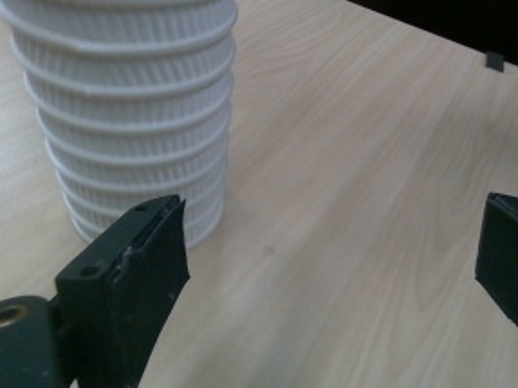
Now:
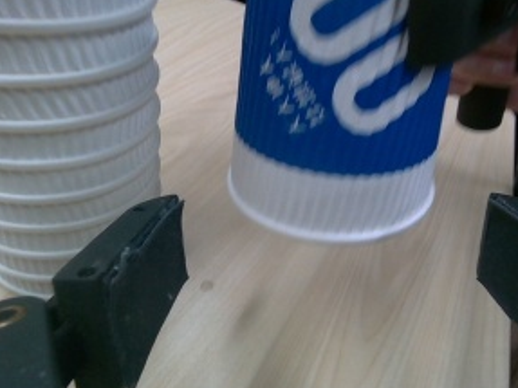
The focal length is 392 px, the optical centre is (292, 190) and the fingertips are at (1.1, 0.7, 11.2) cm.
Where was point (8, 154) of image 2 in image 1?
[108, 119]
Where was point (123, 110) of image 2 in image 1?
[206, 81]
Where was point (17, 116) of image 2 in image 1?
[119, 84]
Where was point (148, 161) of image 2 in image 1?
[221, 131]
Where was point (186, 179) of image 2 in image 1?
[245, 151]
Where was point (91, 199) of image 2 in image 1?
[173, 164]
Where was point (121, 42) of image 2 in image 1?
[212, 13]
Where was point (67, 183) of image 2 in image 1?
[155, 147]
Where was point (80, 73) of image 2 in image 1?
[175, 43]
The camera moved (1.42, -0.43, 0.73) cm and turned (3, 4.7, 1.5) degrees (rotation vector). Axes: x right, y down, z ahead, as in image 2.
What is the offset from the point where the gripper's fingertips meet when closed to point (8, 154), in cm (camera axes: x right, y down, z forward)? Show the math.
Match in image 1: (108, 119)
Lens distortion: small
With the camera's turn undone = (108, 119) rotated by (-3, -4.7, -1.5) degrees = (67, 143)
Disparity in x = 67 − 8 = 59 px
Pixels from centre = 67 − 292 = -225 px
Depth = (focal length × move right − pixels from centre × move ahead) ÷ disparity = (392 × 1.42 − (-225) × 0.73) ÷ 59 = (556.64 − (-164.25)) ÷ 59 = 720.89 ÷ 59 = 12.2 cm
Right of the camera ≈ -9.0 cm
Down from the camera ≈ -1.1 cm
From the fingertips = (right, down, depth) − fingertips = (-9.0, -1.1, 12.2) − (1.1, 0.7, 11.2) = (-10.1, -1.8, 1.0) cm
Between the fingers? no
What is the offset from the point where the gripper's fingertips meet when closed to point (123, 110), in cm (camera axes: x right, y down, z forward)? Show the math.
Match in image 1: (206, 81)
Lens distortion: small
With the camera's turn undone = (206, 81) rotated by (-3, -4.7, -1.5) degrees = (170, 103)
Disparity in x = 170 − 123 = 47 px
Pixels from centre = 170 − 292 = -122 px
Depth = (focal length × move right − pixels from centre × move ahead) ÷ disparity = (392 × 1.42 − (-122) × 0.73) ÷ 47 = (556.64 − (-89.06)) ÷ 47 = 645.7 ÷ 47 = 13.7 cm
Right of the camera = (x − centre x) × depth ÷ focal length = (123 − 292) × 13.7 ÷ 392 = -5.9 cm
Down from the camera = (y − centre y) × depth ÷ focal length = (110 − 190) × 13.7 ÷ 392 = -2.8 cm
From the fingertips = (right, down, depth) − fingertips = (-5.9, -2.8, 13.7) − (1.1, 0.7, 11.2) = (-7.0, -3.5, 2.5) cm
Between the fingers? no
